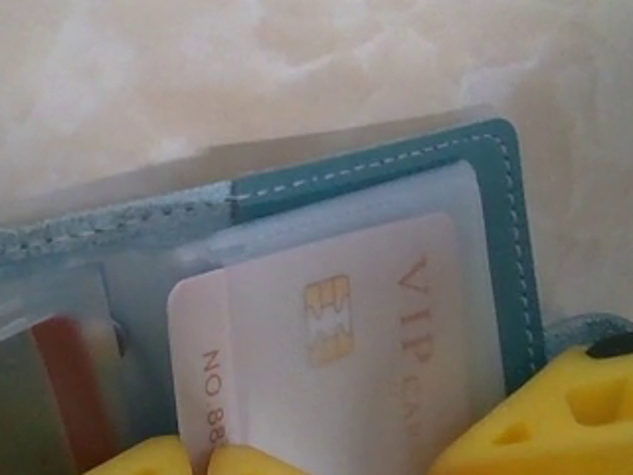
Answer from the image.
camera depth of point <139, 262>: 9.3 cm
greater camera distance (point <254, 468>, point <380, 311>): Point <380, 311>
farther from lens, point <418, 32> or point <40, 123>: Point <418, 32>
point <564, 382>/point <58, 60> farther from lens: Point <564, 382>
